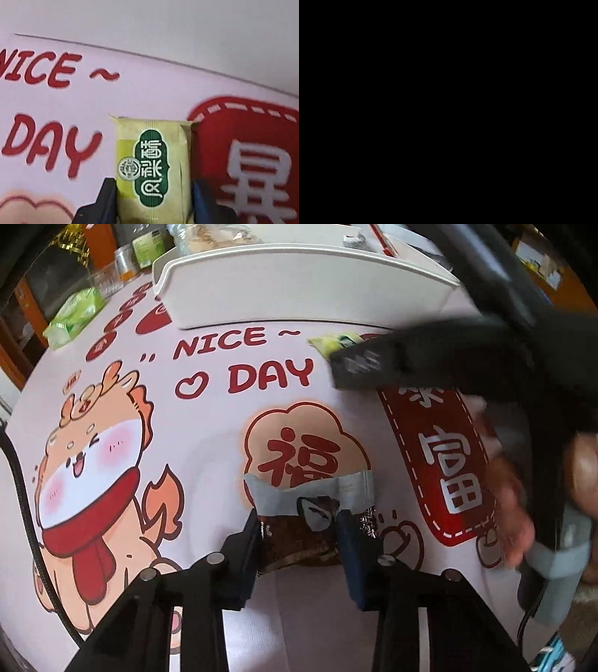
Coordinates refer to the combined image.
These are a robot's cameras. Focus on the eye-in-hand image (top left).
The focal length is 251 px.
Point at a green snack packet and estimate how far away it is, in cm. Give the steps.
Location: (152, 170)
Edge pixels: (115, 176), (191, 175)
Span in the image = √((191 − 115)² + (176 − 175)²) = 76 px
Real span ≈ 3.5 cm
Distance from the camera = focal length × real span ÷ span in the image = 251 × 3.5 ÷ 76 = 11.6 cm
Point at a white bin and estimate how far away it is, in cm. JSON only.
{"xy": [195, 18], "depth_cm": 11.4}
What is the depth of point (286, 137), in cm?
13.2
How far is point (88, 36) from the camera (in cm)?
16.2
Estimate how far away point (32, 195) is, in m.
0.129
